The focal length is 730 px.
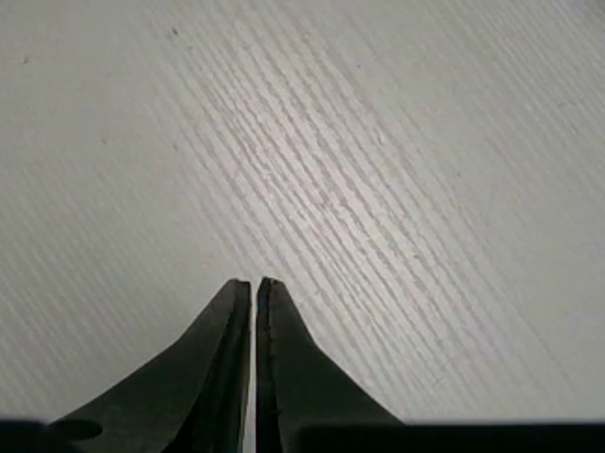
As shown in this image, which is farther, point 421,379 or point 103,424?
point 421,379

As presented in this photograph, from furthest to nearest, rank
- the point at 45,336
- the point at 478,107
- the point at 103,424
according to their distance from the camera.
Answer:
1. the point at 478,107
2. the point at 45,336
3. the point at 103,424

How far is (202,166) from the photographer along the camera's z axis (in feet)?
0.84

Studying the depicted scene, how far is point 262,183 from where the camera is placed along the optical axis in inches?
10.16

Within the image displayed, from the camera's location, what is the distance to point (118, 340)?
248 mm

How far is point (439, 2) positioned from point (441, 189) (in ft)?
0.23

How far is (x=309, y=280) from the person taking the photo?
25.5cm

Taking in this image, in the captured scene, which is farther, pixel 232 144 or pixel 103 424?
pixel 232 144

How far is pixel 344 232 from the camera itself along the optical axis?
0.26 metres

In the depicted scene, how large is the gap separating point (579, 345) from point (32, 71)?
217 millimetres

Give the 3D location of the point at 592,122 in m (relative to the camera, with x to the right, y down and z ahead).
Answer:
(0.107, -0.038, 0.270)

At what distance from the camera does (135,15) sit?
262 millimetres

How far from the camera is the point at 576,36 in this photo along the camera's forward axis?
27.3 centimetres

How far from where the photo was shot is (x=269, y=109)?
0.26m

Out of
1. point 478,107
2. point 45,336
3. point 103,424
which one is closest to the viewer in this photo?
point 103,424

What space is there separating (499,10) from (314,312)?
0.13 m

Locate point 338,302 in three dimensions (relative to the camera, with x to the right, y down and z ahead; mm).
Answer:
(13, 27, 255)

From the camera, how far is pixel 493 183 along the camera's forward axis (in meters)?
0.26

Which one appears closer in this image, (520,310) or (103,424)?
(103,424)

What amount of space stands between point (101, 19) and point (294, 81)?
0.07 meters

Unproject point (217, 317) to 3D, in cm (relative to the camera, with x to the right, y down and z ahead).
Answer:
(-1.4, 1.6, 12.4)

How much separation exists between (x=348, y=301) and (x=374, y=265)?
1.5 cm

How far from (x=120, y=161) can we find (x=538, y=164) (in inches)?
5.90
